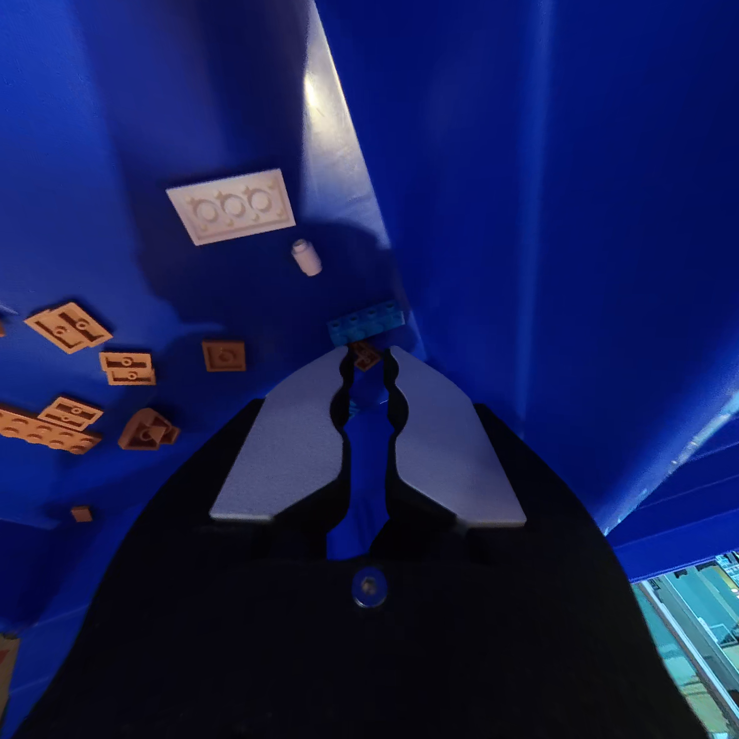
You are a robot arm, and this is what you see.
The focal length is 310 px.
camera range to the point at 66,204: 9 cm
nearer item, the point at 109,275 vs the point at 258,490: the point at 258,490
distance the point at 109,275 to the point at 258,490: 9 cm
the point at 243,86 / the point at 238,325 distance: 8 cm
